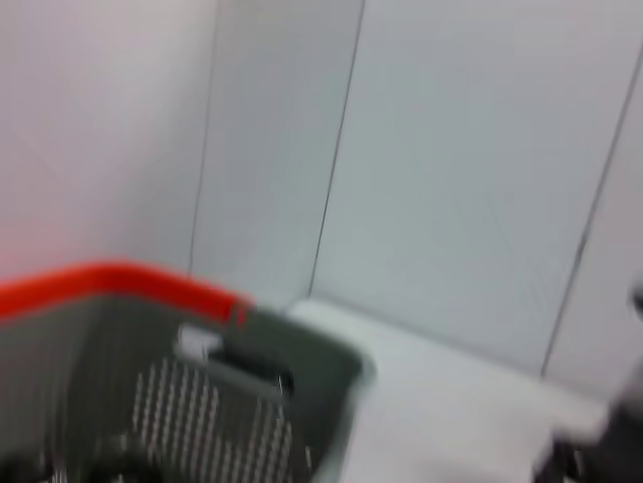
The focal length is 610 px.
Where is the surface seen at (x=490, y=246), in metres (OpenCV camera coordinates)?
(0.262, 0.000, 0.914)

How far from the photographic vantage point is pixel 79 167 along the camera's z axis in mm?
483

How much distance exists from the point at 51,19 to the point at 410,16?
1.884 feet

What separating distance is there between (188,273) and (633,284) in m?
0.609

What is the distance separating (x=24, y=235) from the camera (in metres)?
0.454

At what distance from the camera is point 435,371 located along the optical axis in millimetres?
854

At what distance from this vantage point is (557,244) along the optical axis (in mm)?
879

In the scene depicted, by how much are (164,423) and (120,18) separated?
0.328 meters

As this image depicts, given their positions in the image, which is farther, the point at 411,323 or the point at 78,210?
the point at 411,323

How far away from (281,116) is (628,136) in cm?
45.7

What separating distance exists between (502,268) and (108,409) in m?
0.612

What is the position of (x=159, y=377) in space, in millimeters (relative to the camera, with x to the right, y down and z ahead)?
(-130, 110, 514)

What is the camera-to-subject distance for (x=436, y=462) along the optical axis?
0.659m

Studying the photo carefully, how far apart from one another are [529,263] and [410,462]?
1.266ft

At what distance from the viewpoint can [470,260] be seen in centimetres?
93.0

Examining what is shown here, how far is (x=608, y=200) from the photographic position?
2.759 feet

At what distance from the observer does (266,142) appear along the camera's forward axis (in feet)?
2.434

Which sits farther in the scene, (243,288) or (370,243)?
(370,243)

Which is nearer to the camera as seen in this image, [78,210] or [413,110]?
[78,210]

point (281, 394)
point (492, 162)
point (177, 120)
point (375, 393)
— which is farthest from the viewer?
point (492, 162)

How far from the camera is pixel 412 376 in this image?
0.829 metres

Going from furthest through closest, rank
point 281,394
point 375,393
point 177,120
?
point 375,393
point 177,120
point 281,394

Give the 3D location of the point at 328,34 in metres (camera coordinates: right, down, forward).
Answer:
(0.017, -0.276, 0.803)
